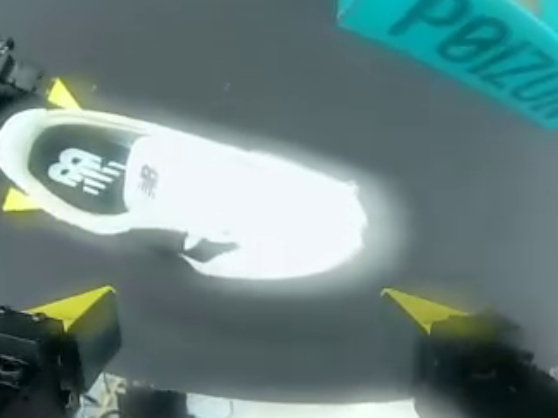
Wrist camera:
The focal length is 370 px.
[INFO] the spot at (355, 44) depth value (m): 0.36
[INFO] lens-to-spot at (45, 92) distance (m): 0.24
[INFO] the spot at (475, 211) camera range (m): 0.41
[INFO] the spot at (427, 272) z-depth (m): 0.39
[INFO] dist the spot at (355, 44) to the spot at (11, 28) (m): 0.37
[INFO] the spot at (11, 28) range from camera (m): 0.27
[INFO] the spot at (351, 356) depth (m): 0.36
